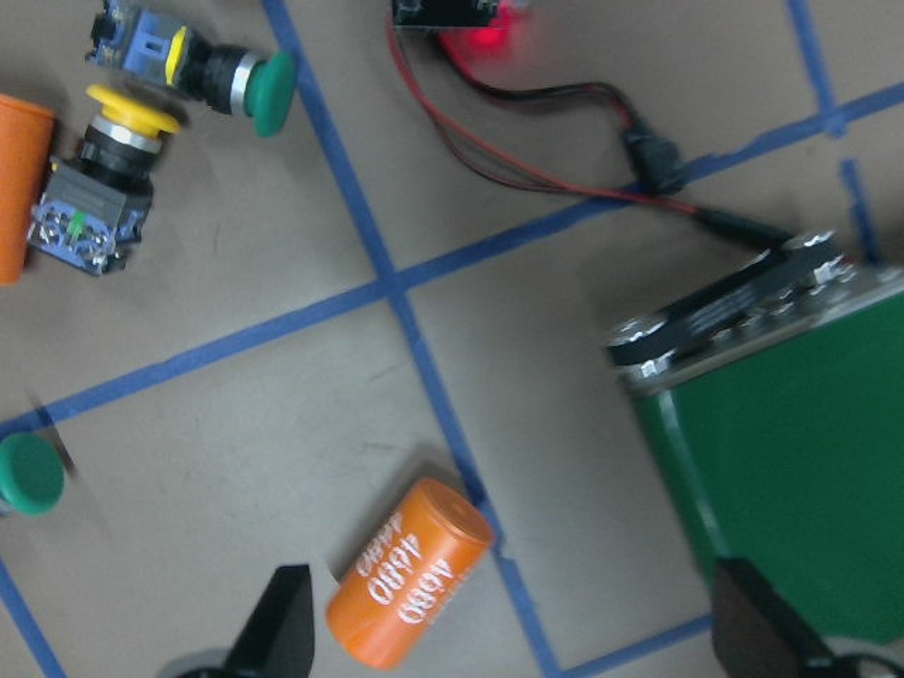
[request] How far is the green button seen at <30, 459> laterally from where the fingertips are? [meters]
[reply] left: 0.216 m
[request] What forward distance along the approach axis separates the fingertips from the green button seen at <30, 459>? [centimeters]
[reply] 14.8 cm
